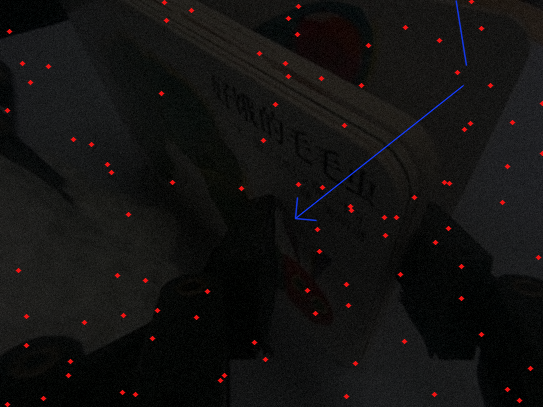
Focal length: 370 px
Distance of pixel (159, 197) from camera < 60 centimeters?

yes

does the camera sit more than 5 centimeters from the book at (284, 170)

yes

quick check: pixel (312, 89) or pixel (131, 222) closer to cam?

pixel (312, 89)

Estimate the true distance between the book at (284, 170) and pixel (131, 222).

12.1 centimeters

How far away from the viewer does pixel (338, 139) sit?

6.3 centimeters

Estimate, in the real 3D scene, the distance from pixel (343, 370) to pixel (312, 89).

13.1 centimeters

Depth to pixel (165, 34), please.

8.9 centimeters

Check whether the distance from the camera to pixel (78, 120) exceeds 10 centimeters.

yes

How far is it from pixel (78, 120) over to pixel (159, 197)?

11.0 centimeters

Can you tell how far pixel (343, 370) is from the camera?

15.7 centimeters

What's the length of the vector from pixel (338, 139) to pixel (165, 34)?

5.3 centimeters

